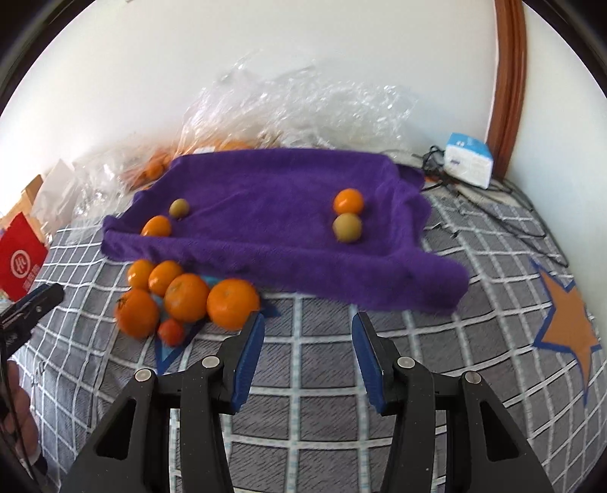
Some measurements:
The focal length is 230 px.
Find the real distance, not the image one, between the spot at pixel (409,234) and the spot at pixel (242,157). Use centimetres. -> 26.9 centimetres
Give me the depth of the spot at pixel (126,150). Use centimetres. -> 33.6 centimetres
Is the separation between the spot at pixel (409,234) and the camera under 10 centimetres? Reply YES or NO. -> NO
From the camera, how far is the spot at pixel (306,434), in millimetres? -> 113 millimetres
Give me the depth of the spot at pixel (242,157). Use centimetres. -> 32.4 centimetres
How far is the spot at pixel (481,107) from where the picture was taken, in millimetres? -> 339 millimetres
